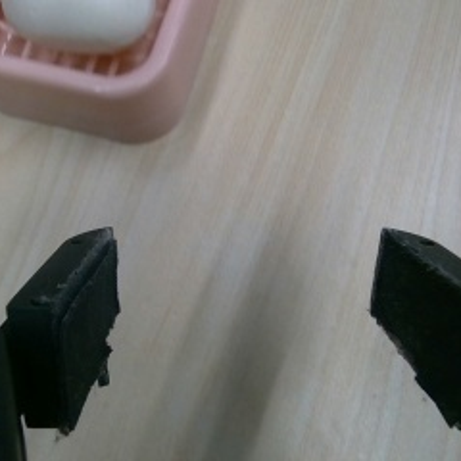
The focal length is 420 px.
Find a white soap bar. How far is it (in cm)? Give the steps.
Position in the image: (83, 25)
Edges: (16, 26), (146, 26)
Apparent span = 146 - 16 = 130 px
Actual span: about 4.3 cm
Depth = focal length * actual span / apparent span = 420 * 4.3 / 130 = 13.9 cm
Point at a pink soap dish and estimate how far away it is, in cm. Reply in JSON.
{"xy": [114, 97], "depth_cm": 13.6}
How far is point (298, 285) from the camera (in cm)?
15.1
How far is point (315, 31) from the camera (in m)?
0.173
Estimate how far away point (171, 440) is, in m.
0.141
